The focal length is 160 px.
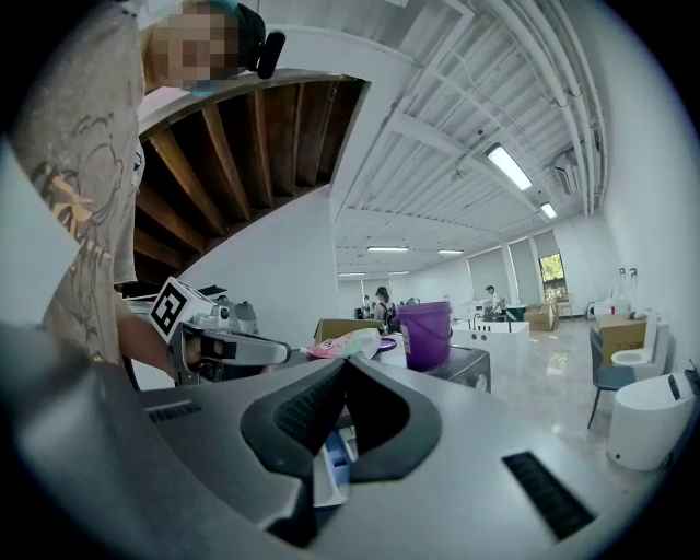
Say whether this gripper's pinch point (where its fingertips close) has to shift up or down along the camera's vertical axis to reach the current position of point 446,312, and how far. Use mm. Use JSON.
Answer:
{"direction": "down", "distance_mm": 34}

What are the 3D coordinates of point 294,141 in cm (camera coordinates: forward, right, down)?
(99.1, -41.5, -104.0)

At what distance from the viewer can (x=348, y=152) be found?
128.6 cm

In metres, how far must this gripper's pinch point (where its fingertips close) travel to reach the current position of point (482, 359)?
0.473

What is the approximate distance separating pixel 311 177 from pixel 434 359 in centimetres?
187.9

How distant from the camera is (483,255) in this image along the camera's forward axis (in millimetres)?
4330

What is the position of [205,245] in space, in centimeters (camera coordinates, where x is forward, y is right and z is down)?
(129.5, -141.4, -34.4)

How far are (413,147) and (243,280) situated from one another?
227.3 cm

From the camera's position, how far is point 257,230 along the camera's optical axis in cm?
153.6

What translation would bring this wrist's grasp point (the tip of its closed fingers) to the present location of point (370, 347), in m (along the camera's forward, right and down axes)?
(0.424, 0.073, 0.169)

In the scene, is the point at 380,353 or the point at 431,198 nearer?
the point at 380,353

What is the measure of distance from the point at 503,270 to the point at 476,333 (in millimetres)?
3037

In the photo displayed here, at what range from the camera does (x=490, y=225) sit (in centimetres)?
338.1

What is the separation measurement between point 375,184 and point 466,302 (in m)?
4.292

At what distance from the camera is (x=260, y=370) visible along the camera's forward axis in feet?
0.603

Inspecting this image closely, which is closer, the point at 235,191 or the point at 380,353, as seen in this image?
the point at 380,353

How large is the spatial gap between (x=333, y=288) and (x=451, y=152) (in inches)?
75.64

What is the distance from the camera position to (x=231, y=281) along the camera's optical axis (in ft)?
4.612

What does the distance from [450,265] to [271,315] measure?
16.918 feet

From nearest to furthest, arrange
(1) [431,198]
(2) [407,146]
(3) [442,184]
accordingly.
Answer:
1. (2) [407,146]
2. (3) [442,184]
3. (1) [431,198]

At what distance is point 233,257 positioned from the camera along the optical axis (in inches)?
56.23

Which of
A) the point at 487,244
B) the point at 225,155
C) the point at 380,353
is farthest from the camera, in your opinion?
the point at 487,244

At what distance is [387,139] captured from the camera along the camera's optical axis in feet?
4.518

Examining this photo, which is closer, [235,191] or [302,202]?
[235,191]

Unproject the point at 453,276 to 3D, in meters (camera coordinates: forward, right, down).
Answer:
(4.658, 3.180, -0.146)

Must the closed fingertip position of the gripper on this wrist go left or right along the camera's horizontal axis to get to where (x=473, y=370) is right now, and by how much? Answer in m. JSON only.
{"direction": "right", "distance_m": 0.314}

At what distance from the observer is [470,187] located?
209.8 centimetres
